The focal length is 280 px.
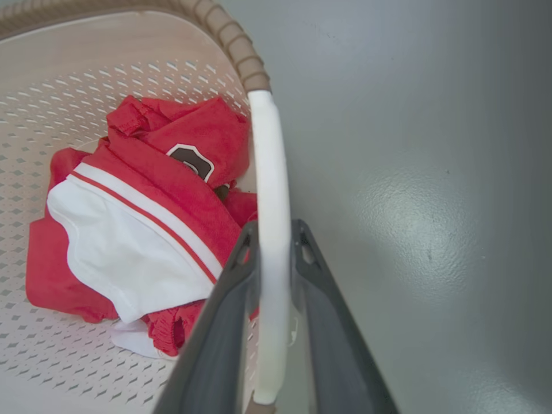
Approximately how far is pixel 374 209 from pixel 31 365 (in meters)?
0.280

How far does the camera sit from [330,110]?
0.238 metres

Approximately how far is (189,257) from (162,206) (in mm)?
39

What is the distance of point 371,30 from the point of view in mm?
231

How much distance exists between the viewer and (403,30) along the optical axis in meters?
0.227

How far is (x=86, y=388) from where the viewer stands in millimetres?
176

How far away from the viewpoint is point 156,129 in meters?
0.209

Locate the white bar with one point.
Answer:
[267,144]

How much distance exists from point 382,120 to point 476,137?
71mm

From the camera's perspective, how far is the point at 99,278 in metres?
0.192

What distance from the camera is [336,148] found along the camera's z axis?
0.781 ft

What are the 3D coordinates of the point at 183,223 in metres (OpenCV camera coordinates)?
(-0.061, 0.011, 0.182)

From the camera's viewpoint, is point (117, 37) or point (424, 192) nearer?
point (117, 37)

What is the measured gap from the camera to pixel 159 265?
0.586 feet

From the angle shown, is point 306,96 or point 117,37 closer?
point 117,37

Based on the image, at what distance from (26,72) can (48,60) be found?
23 mm

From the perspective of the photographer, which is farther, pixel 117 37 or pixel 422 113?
pixel 422 113

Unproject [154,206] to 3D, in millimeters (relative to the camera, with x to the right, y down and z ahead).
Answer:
(-80, 0, 183)
